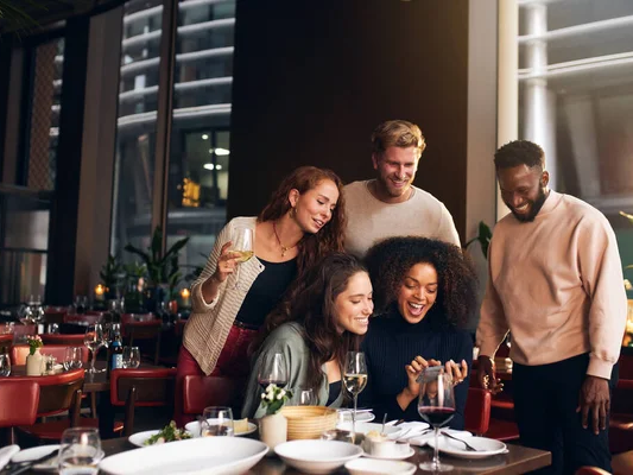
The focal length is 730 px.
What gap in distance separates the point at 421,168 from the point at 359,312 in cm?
321

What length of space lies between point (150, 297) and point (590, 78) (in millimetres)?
4784

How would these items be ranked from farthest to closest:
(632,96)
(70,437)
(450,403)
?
(632,96)
(450,403)
(70,437)

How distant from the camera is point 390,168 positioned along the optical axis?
112 inches

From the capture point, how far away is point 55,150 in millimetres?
8861

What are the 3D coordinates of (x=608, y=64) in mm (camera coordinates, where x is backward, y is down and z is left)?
(-5381, -1269, -2144)

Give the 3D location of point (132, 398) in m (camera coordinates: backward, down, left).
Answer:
(-2.60, 0.58, 0.66)

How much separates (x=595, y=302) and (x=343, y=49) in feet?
13.8

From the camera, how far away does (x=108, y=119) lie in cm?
875

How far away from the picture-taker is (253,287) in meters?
2.80

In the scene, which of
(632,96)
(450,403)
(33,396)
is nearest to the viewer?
(450,403)

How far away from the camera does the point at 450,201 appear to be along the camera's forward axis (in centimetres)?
526

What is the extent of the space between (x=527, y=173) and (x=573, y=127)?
10.7 feet

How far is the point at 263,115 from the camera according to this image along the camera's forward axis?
668cm

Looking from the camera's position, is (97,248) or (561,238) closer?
(561,238)

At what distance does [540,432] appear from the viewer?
2624 mm

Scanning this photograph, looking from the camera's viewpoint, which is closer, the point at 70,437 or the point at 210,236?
the point at 70,437

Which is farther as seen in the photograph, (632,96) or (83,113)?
(83,113)

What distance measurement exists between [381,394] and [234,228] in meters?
0.84

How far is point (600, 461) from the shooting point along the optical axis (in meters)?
2.48

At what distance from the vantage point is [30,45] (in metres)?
9.27

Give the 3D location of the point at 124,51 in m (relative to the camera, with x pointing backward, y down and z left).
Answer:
(-9.21, -2.37, 2.45)

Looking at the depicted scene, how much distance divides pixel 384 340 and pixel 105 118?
6.93m
